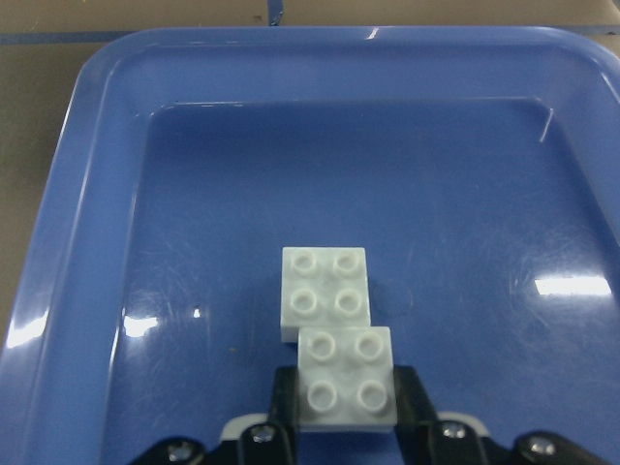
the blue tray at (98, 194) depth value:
18.1 cm
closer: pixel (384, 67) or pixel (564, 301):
Pixel (564, 301)
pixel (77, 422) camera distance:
14.8 cm
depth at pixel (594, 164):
22.1 cm
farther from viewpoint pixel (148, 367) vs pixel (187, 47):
Pixel (187, 47)
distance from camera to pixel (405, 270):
19.0 cm
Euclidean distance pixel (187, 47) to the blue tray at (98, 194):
8.7 cm
